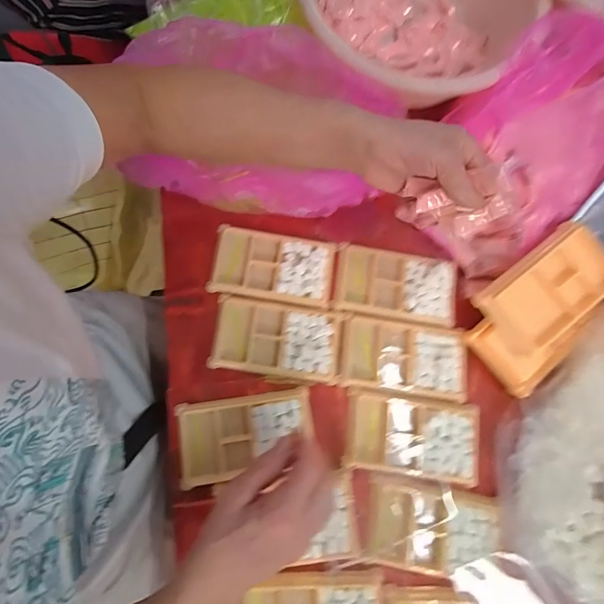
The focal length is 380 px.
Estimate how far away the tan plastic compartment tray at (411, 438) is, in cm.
39.7
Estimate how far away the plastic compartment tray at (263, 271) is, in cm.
43.5
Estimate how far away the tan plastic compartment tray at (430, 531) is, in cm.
37.1
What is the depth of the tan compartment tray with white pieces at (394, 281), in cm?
43.3
